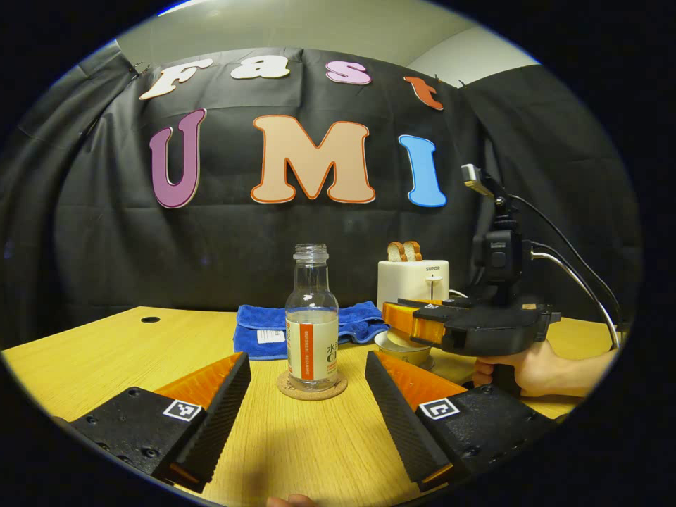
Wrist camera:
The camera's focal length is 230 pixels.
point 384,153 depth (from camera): 0.670 m
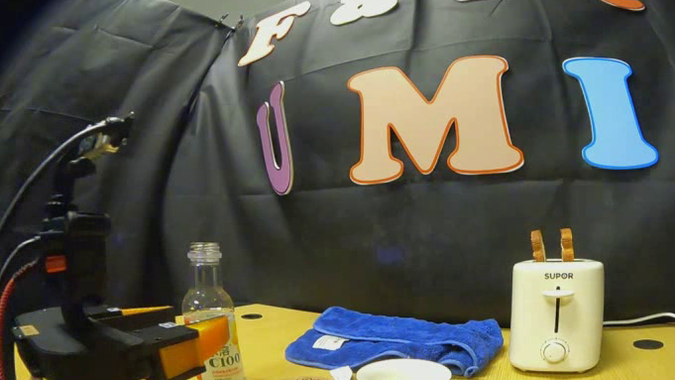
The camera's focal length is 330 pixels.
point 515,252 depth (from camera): 0.523 m
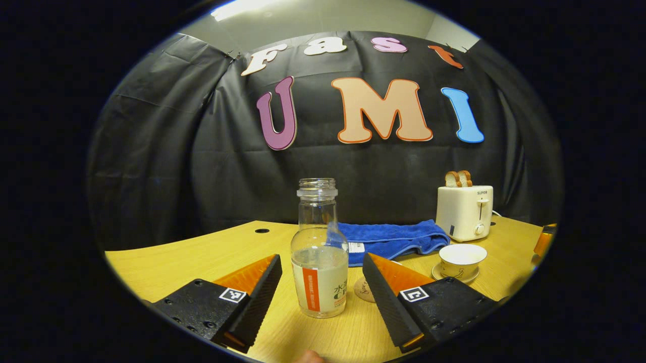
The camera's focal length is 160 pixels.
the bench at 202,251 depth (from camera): 0.308 m
